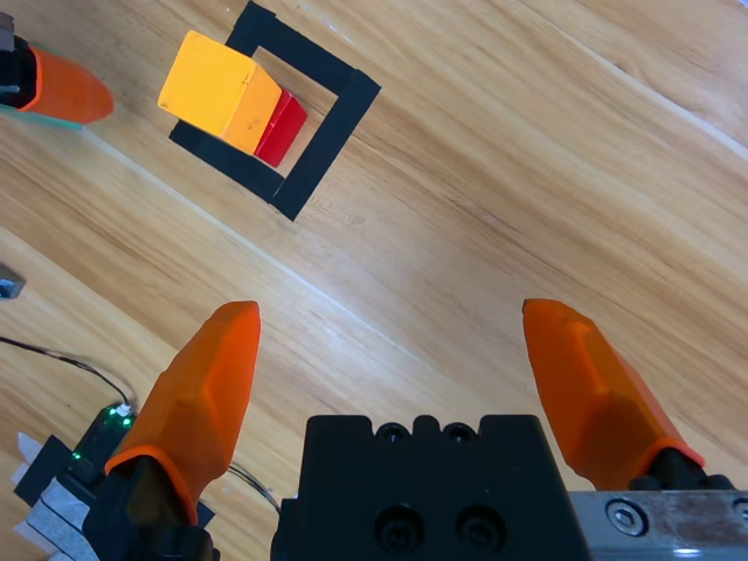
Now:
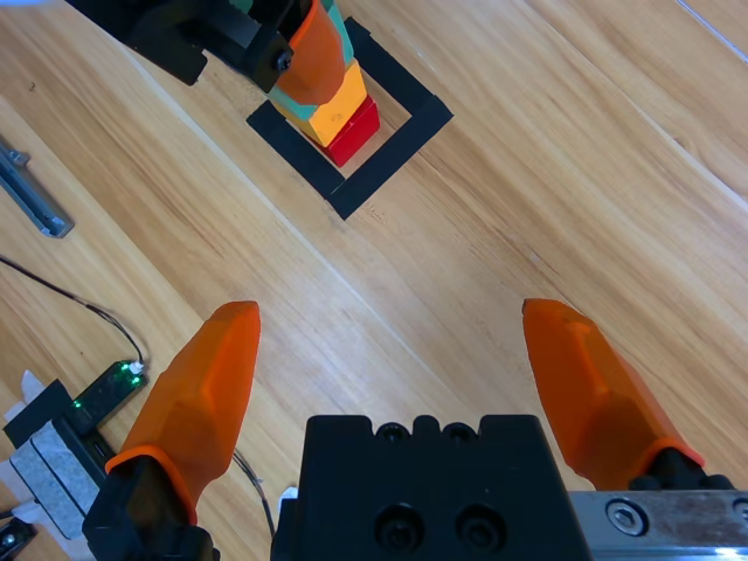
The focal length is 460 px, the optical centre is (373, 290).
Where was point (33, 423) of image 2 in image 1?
[40, 482]
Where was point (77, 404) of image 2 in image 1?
[77, 456]
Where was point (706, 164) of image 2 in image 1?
[652, 85]
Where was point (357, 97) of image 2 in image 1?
[271, 97]
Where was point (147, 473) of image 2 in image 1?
on the gripper
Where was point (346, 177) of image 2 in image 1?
[285, 175]
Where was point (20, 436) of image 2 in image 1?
[31, 496]
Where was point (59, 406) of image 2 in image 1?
[59, 461]
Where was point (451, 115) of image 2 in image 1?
[379, 87]
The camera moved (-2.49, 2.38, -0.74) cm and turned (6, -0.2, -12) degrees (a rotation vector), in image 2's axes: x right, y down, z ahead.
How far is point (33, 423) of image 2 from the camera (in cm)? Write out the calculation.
Match in image 1: (40, 482)
Lens distortion: small
Without the rotation = (40, 482) rotated by (-6, 0.2, 12) degrees = (-11, 462)
Disparity in x = -11 − 33 = -44 px
Pixels from centre = -11 − 373 = -384 px
Depth = (focal length × move right − pixels from centre × move ahead) ÷ disparity = (460 × (-2.49) − (-384) × (-0.74)) ÷ (-44) = (-1145.4 − 284.16) ÷ (-44) = -1429.56 ÷ (-44) = 32.5 cm
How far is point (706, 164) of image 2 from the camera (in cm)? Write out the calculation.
Match in image 1: (652, 85)
Lens distortion: small
Without the rotation = (652, 85) rotated by (-6, 0.2, 12) degrees = (675, 199)
Disparity in y = 199 − 164 = 35 px
Pixels from centre = 199 − 290 = -91 px
Depth = (focal length × move down − pixels from centre × move ahead) ÷ disparity = (460 × 2.38 − (-91) × (-0.74)) ÷ 35 = (1094.8 − 67.34) ÷ 35 = 1027.46 ÷ 35 = 29.4 cm
